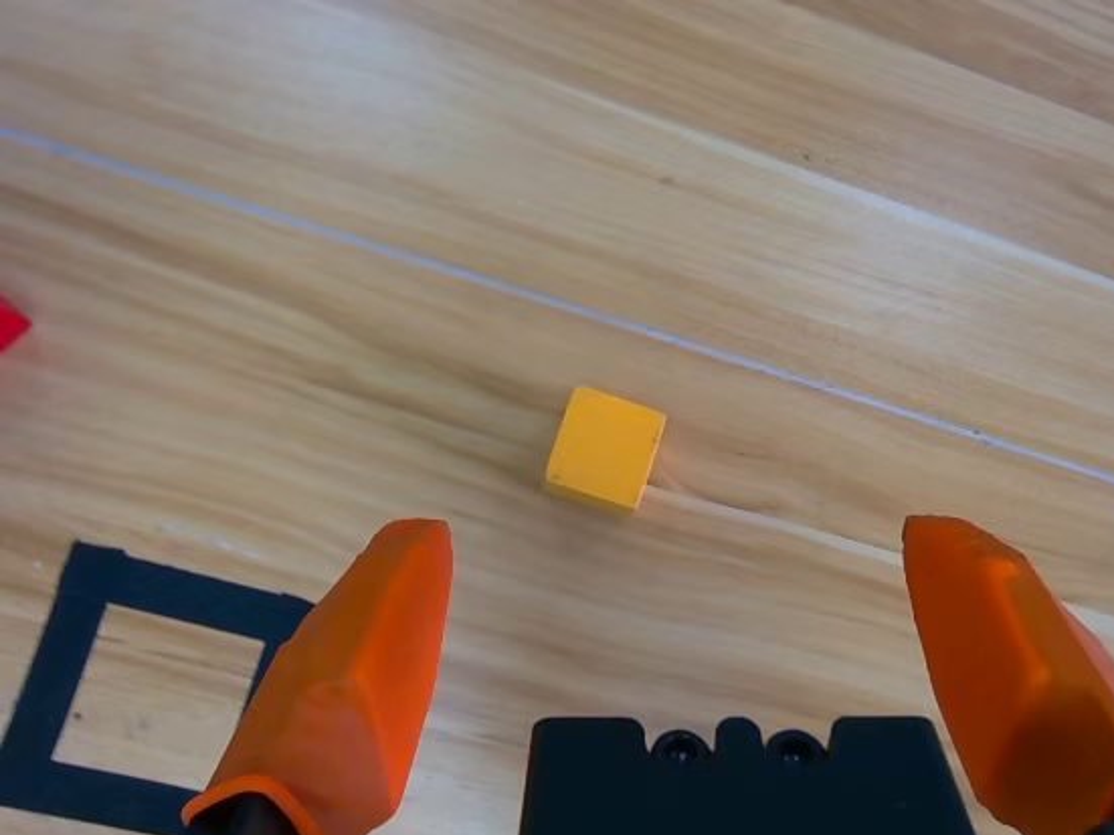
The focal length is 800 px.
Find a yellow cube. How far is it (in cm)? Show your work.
Position in the image: (609, 435)
Edge pixels: (587, 503), (621, 399)
Apparent size = √((621 - 587)² + (503 - 399)²) = 109 px
True size ≈ 4.3 cm
Distance from the camera = focal length · true size / apparent size = 800 · 4.3 / 109 = 31.6 cm
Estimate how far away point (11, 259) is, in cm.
32.2
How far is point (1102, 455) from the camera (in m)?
0.386
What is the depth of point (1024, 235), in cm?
39.2
